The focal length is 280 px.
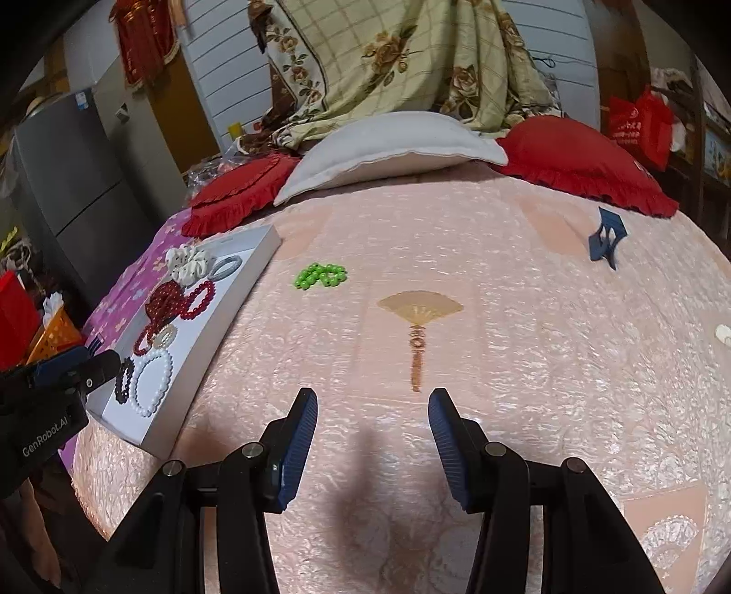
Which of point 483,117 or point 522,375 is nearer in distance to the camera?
point 522,375

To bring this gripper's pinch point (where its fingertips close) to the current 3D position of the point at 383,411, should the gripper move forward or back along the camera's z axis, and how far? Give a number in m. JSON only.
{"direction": "forward", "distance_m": 0.057}

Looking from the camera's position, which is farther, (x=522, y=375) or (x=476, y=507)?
(x=522, y=375)

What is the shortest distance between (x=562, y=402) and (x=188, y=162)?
1.74 meters

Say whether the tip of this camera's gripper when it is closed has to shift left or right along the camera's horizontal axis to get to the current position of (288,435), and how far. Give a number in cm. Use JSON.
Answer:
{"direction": "left", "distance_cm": 2.6}

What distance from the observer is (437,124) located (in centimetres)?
38.9

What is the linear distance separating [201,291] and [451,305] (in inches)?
13.35

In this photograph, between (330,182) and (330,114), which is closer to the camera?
(330,182)

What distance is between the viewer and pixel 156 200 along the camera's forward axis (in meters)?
1.32

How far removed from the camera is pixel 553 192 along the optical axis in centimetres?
34.3

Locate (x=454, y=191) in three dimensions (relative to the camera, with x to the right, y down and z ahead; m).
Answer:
(0.135, -0.208, 0.391)

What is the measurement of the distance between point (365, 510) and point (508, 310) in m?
0.19

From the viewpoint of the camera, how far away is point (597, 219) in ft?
0.91

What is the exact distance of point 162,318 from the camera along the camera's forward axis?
0.32 metres

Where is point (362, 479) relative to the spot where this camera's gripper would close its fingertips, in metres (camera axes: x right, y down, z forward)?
(-0.004, 0.060, 0.027)

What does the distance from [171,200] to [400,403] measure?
189.7 centimetres

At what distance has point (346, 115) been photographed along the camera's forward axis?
0.78 meters

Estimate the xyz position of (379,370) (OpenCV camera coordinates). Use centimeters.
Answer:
(0.9, 3.5, 21.1)

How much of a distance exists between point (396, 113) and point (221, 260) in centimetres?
43.8

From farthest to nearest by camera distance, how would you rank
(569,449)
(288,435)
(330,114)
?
(330,114) → (569,449) → (288,435)

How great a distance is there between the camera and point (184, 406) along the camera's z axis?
0.706 ft

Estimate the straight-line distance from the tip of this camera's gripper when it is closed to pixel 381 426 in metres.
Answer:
0.06

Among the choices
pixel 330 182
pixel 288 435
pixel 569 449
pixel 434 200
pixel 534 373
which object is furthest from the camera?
pixel 330 182

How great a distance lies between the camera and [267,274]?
0.35m

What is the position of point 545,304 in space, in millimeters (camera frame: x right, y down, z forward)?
(156, -17, 211)

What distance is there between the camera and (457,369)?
0.639 feet

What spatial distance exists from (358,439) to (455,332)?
0.11 m
